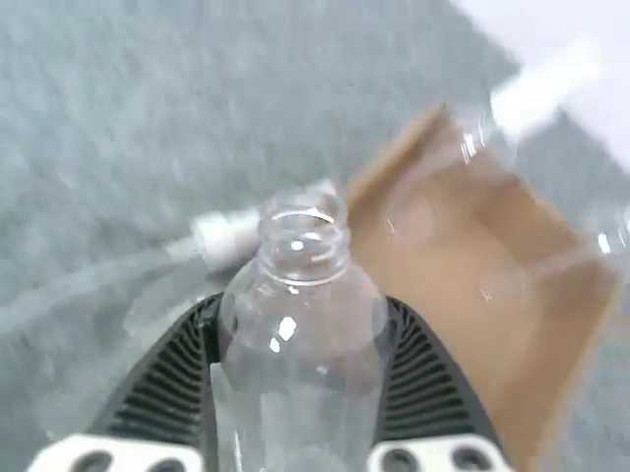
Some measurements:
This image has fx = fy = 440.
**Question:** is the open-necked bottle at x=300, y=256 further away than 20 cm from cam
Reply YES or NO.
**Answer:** NO

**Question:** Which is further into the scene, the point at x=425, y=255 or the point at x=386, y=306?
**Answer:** point at x=425, y=255

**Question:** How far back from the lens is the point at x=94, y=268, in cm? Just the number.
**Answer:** 25.1

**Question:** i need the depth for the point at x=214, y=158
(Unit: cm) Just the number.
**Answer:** 30.9

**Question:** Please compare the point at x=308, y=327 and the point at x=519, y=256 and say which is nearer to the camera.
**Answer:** point at x=308, y=327

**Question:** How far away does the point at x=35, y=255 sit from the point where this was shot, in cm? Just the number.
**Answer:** 24.4

